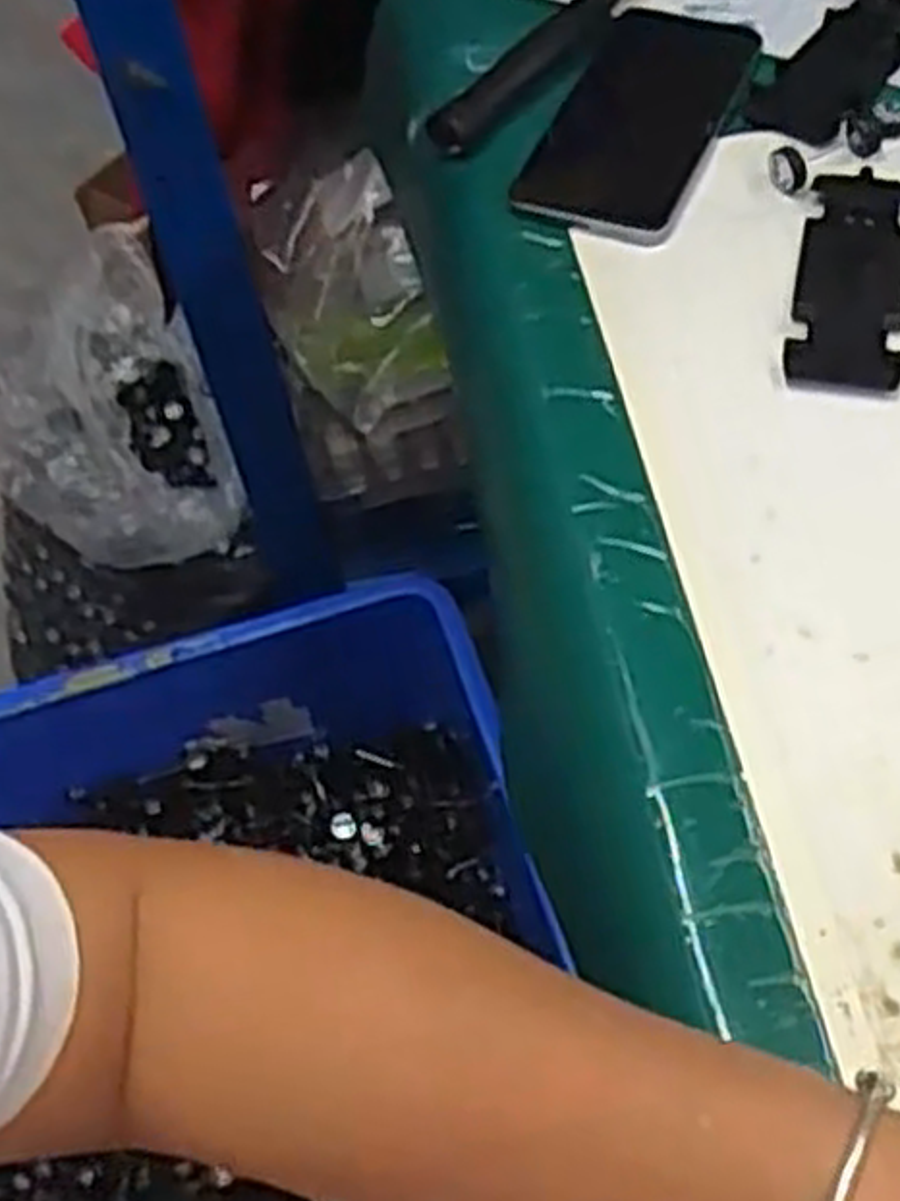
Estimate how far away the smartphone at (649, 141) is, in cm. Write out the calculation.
Opposite edges: (691, 18), (581, 226)
Real size across the view ~ 11.0 cm
Size in pixels = sqrt((691 - 581)**2 + (226 - 18)**2) = 235 px
Focal length ~ 1390 px
Distance = focal length * real size / size in pixels = 1390 * 11.0 / 235 = 65.1 cm
